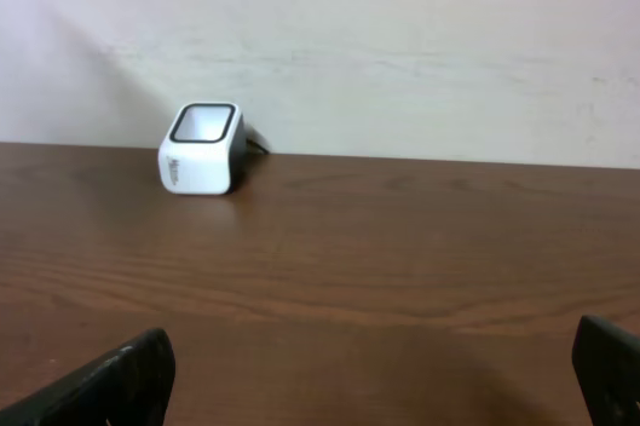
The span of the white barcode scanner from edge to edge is 4.1 inches.
